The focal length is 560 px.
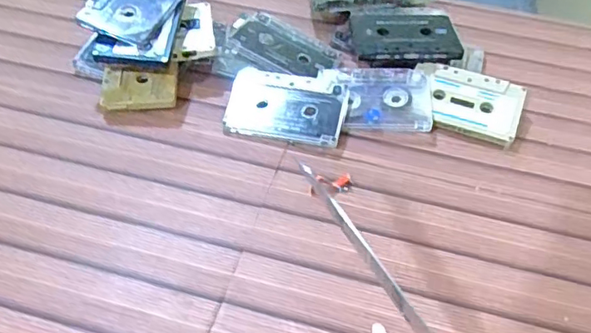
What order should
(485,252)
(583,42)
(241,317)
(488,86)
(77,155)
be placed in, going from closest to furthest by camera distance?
(241,317), (485,252), (77,155), (488,86), (583,42)

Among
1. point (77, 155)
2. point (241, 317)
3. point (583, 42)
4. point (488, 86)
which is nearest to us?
point (241, 317)

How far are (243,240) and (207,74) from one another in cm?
19.4

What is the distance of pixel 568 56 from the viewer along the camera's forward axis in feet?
2.002

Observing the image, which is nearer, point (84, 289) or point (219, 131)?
point (84, 289)

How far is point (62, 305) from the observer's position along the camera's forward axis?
14.24 inches

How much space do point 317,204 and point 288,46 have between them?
19.1cm

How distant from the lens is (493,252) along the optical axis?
0.403m

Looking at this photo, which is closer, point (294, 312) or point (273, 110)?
point (294, 312)

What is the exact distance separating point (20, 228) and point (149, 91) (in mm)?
158

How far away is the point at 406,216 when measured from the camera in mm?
426

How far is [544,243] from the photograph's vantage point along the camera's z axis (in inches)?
16.20

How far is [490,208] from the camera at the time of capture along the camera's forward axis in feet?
1.421

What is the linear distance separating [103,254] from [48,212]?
0.061m

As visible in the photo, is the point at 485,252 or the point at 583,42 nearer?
the point at 485,252

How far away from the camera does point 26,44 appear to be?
58.5cm

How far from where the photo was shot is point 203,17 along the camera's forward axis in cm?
53.0

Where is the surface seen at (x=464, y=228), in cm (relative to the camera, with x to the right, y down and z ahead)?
(12.6, 4.6, 41.9)

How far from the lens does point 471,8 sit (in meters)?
0.659

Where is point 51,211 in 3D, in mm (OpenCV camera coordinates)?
(-181, 34, 415)

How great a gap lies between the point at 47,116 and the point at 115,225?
0.483ft

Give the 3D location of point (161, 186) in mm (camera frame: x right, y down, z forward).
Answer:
(-104, 15, 435)

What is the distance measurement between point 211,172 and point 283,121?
7.8 centimetres
